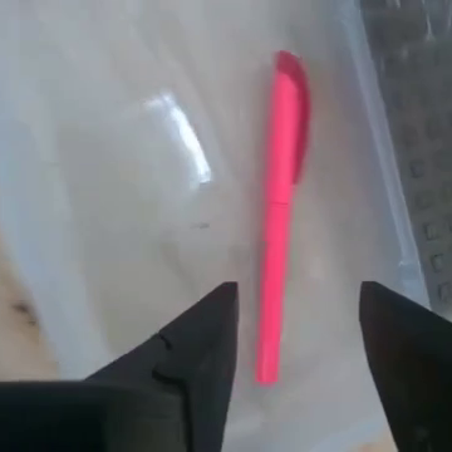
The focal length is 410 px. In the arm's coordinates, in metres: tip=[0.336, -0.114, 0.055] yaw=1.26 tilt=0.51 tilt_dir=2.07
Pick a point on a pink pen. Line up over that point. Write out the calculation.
Pink pen: pixel (289, 92)
Spot straight below the gripper: (229, 273)
Error right in the image ~ 0.022 m
Error up in the image ~ 0.074 m
Image right, in the arm's axes = (cos(yaw), sin(yaw)) = (cos(1.26), sin(1.26)) = (0.306, 0.952)
Image up, in the arm's axes = (-sin(yaw), cos(yaw)) = (-0.952, 0.306)
Move = error right * image right + error up * image up = 0.022 * (0.306, 0.952) + 0.074 * (-0.952, 0.306) = (-0.064, 0.044) m
Goal = tip + move = (0.336, -0.114) + (-0.064, 0.044) = (0.272, -0.070) m
Length of the move = sqrt((-0.064)**2 + 0.044**2) = 0.078 m
Lined up before the move (within 0.02 m)? 0.078 >= 0.02, so no
